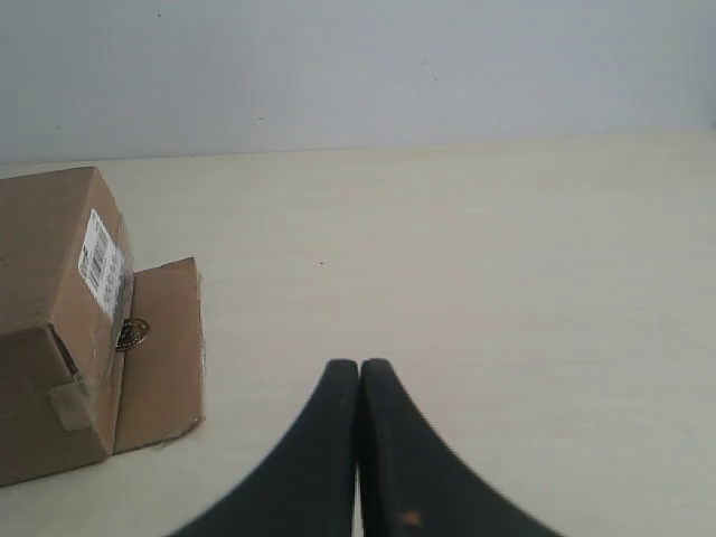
The camera's distance to the spot at pixel (x=302, y=399) comes out to 14 in.
Ranking the white barcode label at (x=102, y=262) and the spot at pixel (x=28, y=346) by depth, the farther comes out as the white barcode label at (x=102, y=262).
The spot at pixel (x=533, y=152) sits 25 in from the camera.
The distance between the lens and the spot at pixel (x=267, y=122) is 25 in.
The spot at pixel (x=674, y=105) appears at a camera distance of 25 in.
In camera coordinates, the spot at pixel (x=520, y=111) has a depth of 25 in.
The spot at pixel (x=533, y=152) lies at a distance from the white barcode label at (x=102, y=262) of about 18 in.
